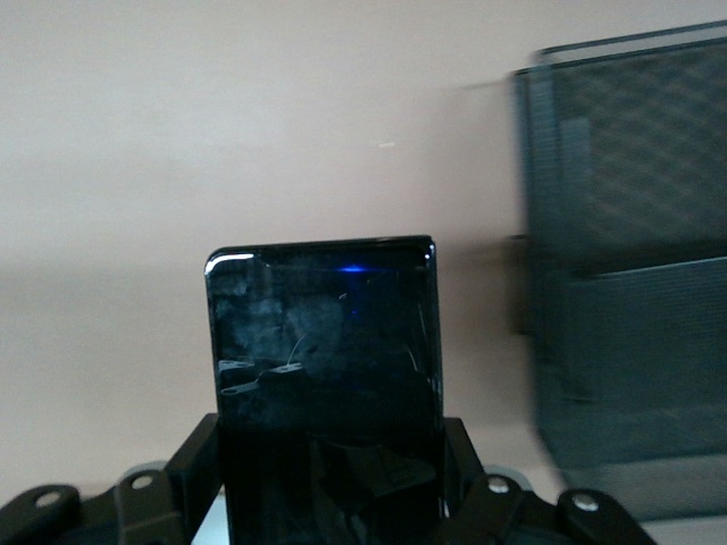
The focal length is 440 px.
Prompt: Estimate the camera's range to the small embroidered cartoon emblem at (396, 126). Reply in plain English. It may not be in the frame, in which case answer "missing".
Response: missing

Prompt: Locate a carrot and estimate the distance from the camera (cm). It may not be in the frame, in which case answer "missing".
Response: missing

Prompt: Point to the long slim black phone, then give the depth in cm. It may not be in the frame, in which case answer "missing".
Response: (324, 376), 14.7 centimeters

